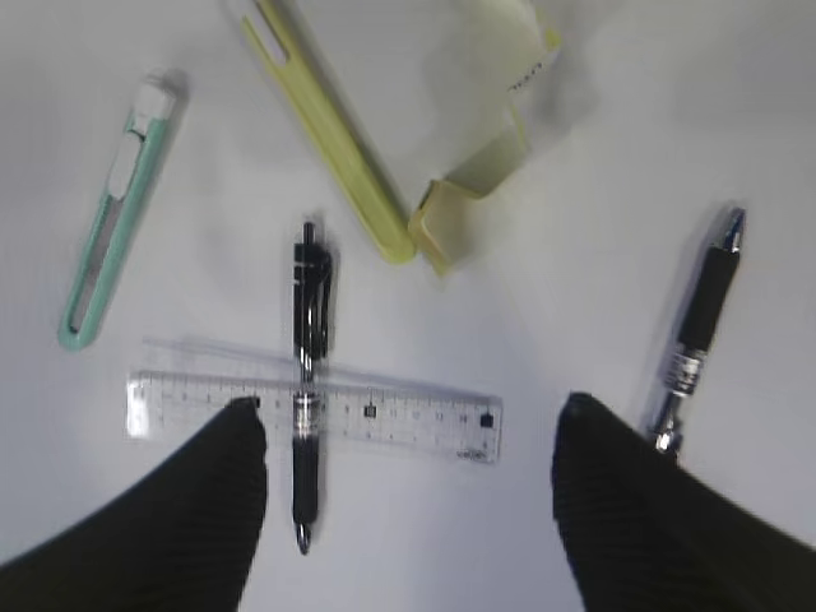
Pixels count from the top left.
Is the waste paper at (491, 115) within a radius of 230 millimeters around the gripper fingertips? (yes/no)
Yes

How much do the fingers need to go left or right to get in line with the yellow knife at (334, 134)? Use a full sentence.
To be in line with the yellow knife at (334, 134), the fingertips should slide 25 millimeters to the left.

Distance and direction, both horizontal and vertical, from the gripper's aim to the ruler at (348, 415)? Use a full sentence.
For the TCP to aim directly at the ruler at (348, 415), the required in-plane correction is 22 millimeters to the left and 92 millimeters down.

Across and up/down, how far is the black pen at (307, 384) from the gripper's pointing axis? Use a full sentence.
Aligning the claw with the black pen at (307, 384) in the end effector's frame takes 40 millimeters to the left and 80 millimeters down.

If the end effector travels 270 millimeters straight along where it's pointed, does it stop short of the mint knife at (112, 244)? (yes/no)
No

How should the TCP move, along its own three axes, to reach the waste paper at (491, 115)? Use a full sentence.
In the gripper frame, the offset from the fingertips to the waste paper at (491, 115) is 38 millimeters to the right, 30 millimeters up and 154 millimeters forward.

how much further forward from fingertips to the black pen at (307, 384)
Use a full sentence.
In the pointing direction, the distance still to close between the jaws and the black pen at (307, 384) is 131 millimeters.

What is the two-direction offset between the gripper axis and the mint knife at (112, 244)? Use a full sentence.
The alignment correction needed for the mint knife at (112, 244) in the gripper's own frame is 129 millimeters to the left and 29 millimeters down.

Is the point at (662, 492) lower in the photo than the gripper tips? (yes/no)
Yes.

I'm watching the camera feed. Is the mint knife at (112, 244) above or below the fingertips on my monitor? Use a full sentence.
In the photo, the mint knife at (112, 244) is above the fingertips.

